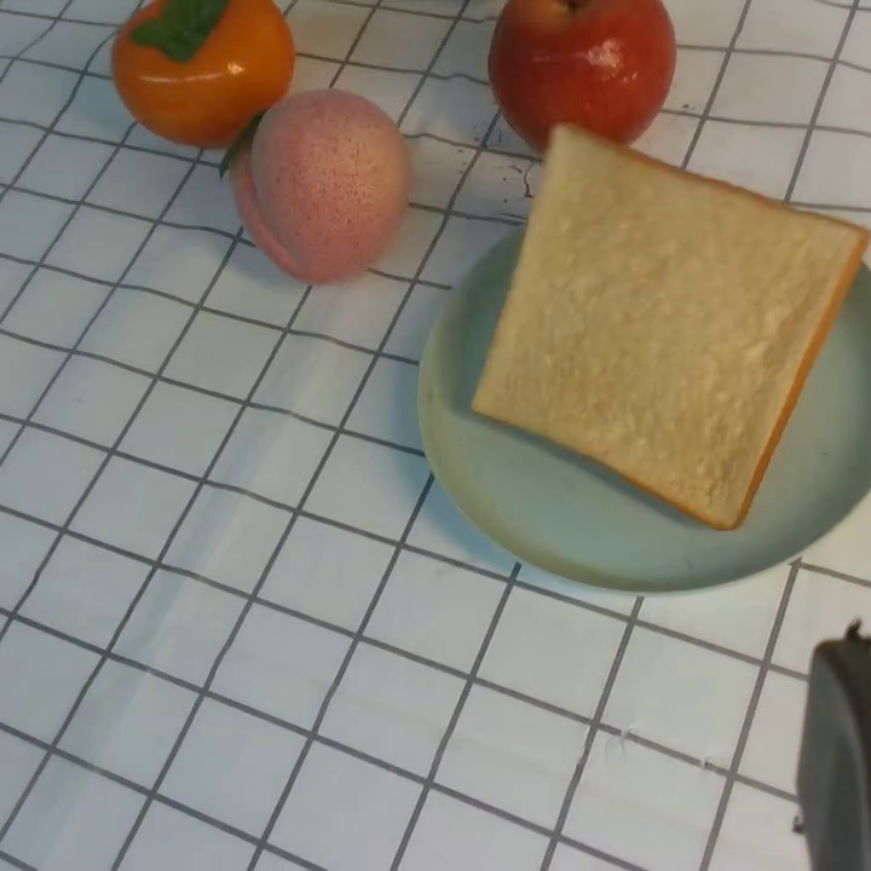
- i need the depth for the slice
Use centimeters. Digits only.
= 41.1
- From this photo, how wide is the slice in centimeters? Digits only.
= 11.6
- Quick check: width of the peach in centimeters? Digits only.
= 7.0
